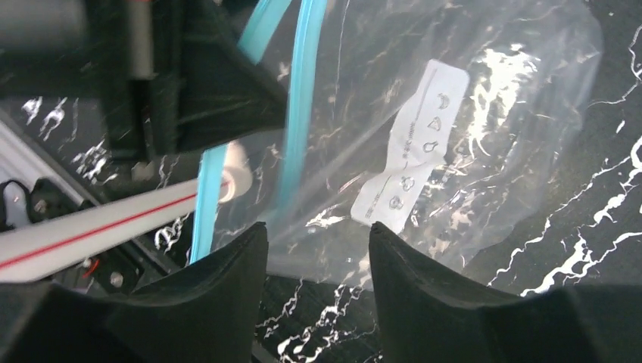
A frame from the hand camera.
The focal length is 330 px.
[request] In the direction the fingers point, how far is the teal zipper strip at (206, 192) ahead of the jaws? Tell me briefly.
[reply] Still 4.1 cm.
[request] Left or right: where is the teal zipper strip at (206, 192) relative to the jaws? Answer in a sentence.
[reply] I'd say left.
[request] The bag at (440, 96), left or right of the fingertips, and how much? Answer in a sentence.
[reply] My estimate is 10.9 cm right.
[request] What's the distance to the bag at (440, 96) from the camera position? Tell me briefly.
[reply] Roughly 29.1 cm from the viewpoint.
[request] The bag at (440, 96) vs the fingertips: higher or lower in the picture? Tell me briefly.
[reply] In the picture, the bag at (440, 96) appears higher than the fingertips.
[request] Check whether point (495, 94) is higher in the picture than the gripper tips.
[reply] Yes.
